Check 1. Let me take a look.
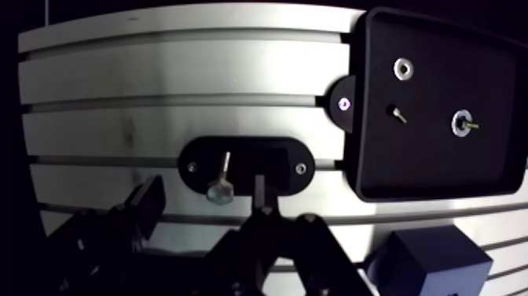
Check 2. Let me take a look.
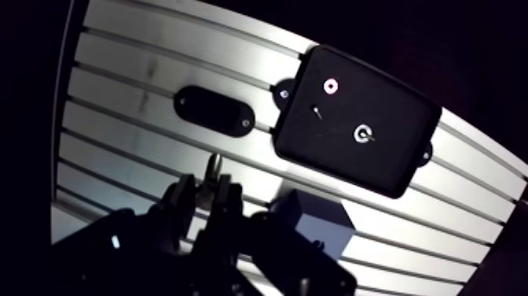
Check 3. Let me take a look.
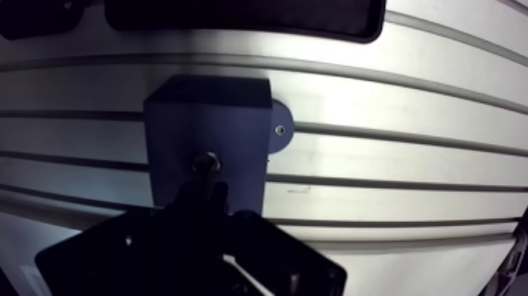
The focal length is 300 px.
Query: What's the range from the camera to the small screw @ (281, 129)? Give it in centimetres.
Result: 23.4 cm
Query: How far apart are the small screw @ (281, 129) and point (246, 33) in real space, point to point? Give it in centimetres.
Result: 7.8 cm
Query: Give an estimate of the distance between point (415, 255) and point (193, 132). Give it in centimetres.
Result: 28.4 cm
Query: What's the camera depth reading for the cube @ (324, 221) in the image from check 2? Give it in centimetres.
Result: 34.1 cm
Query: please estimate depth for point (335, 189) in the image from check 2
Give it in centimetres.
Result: 41.2 cm
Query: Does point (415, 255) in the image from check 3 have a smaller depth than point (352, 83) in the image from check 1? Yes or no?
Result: No
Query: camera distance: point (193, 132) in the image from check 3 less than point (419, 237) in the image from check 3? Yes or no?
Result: Yes
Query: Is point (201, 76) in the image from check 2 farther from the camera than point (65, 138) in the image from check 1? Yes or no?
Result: Yes
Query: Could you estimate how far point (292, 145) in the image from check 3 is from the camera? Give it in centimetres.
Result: 24.9 cm
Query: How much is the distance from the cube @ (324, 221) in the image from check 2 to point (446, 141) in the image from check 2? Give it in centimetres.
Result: 22.7 cm
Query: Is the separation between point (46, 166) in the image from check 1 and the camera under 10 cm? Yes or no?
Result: No
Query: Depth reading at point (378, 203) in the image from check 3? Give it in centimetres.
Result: 27.8 cm
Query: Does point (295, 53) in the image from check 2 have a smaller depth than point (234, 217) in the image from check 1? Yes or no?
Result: No
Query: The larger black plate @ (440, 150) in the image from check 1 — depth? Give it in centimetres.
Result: 22.9 cm
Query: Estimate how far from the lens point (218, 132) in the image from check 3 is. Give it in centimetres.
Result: 16.7 cm
